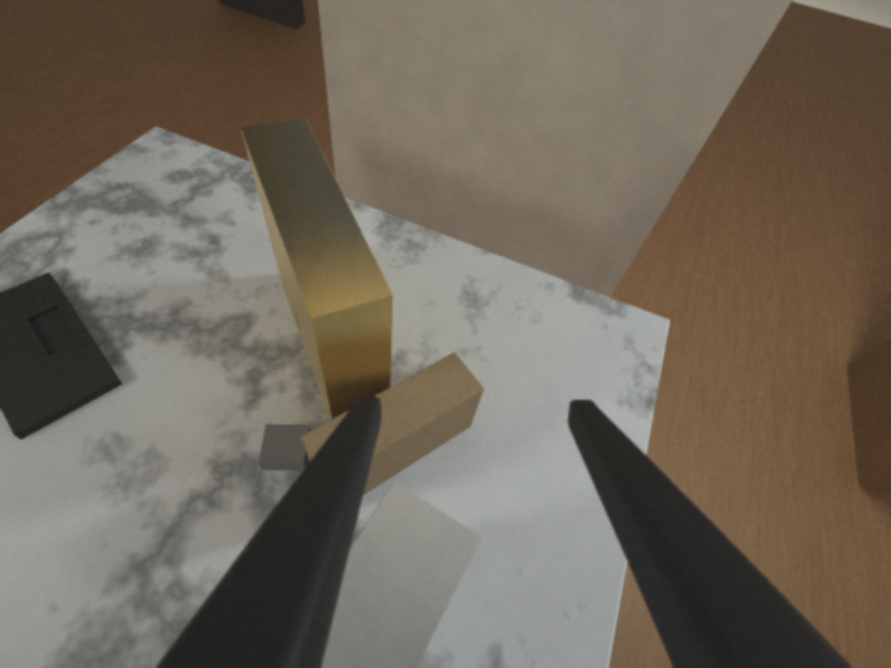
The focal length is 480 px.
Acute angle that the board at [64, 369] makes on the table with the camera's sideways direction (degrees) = 47
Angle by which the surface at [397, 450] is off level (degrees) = 90
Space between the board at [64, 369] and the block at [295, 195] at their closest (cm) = 12.8
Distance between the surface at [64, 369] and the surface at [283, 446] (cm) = 17.1
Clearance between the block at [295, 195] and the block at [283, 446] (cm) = 1.4
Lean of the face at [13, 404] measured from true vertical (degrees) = 90
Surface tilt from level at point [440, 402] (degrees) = 1
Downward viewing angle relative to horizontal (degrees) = 55
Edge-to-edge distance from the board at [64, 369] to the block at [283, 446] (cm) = 11.5
